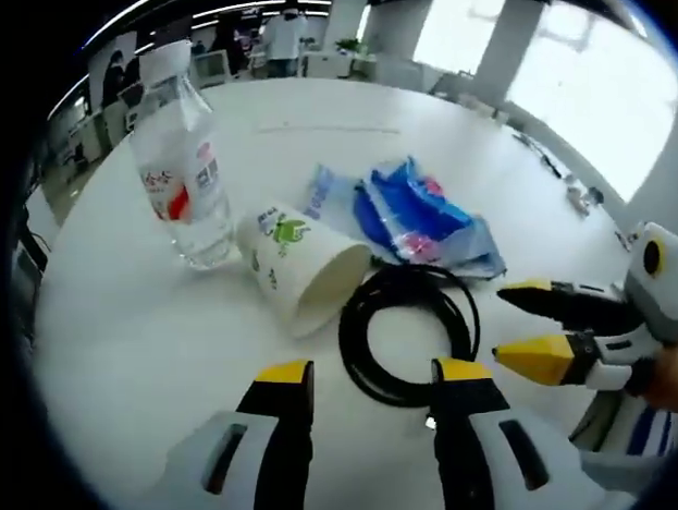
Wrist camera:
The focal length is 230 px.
Operator: Tell me the distance between the camera and the surface at (490, 244).
A) 205 mm
B) 377 mm
Robot: A
Operator: Camera-to-surface at (374, 266) range?
A) 140 mm
B) 202 mm
C) 97 mm
Robot: B
Operator: Give the depth of the surface at (520, 121) relative to the camera.
A) 3435 mm
B) 1564 mm
C) 7545 mm
D) 712 mm
Robot: B
Operator: I want to know how far the surface at (310, 107) is from the camera.
A) 742 mm
B) 460 mm
C) 1197 mm
Robot: B
Operator: Quick one: depth of the surface at (264, 94)?
A) 874 mm
B) 527 mm
C) 1449 mm
Robot: B
Operator: Is the surface at (473, 203) further back in the scene than the surface at (500, 416)?
A) Yes
B) No
Robot: A
Operator: Length of the straight line joining the surface at (310, 107) and the surface at (264, 94)?
A) 76 mm
B) 46 mm
C) 124 mm
D) 204 mm
Robot: D
